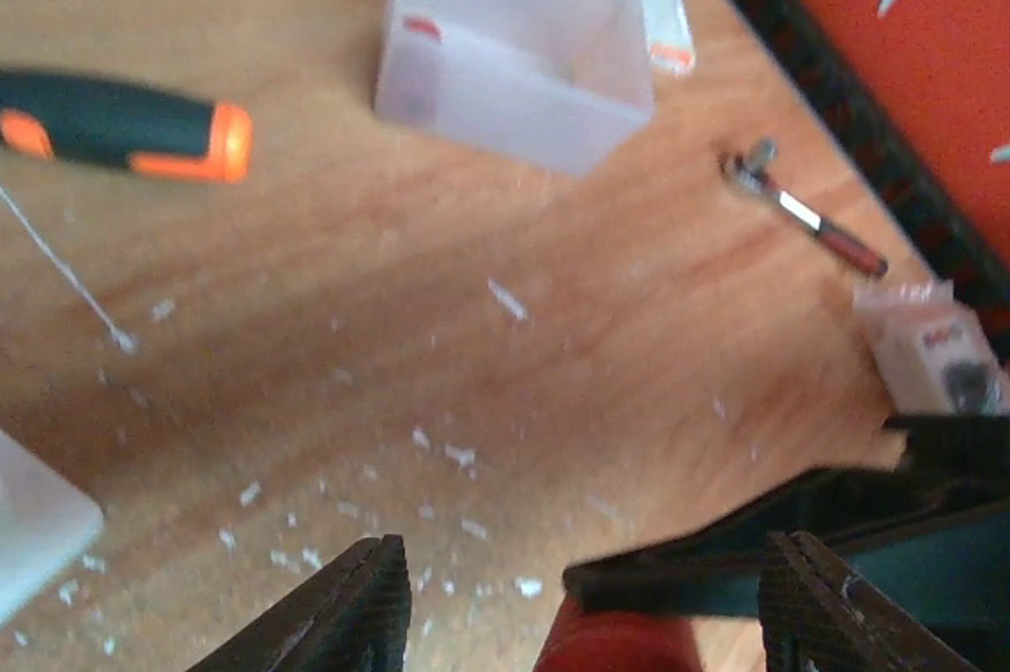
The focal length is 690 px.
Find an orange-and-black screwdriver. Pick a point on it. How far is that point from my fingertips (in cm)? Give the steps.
Where the fingertips would meet: pixel (583, 565), depth ≈ 9.5 cm
Orange-and-black screwdriver: pixel (57, 115), depth ≈ 26.5 cm
Forward = object depth - fingertip depth = 26.5 - 9.5 = 17.0 cm
Right of the fingertips ≈ -20.3 cm
Down from the fingertips ≈ -11.4 cm
Total distance = √(forward² + right² + down²) = √(17.0² + (-20.3)² + (-11.4)²) = 28.8 cm
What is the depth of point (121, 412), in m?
0.260
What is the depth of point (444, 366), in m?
0.334
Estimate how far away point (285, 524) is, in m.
0.271
